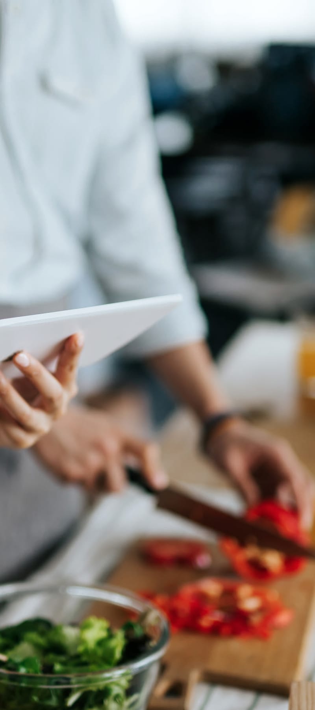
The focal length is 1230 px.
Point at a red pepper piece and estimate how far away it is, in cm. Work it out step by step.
Pixel: (267, 558)
Edge pixels: (244, 577), (291, 510)
Size in the image = sqrt((291 - 244)^2 + (577 - 510)^2) = 82 px
Real size: about 8.0 cm
Distance from the camera = focal length * real size / size in the image = 1230 * 8.0 / 82 = 120.0 cm
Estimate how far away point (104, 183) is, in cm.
130.2
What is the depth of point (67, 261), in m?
1.235
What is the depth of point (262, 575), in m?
1.192
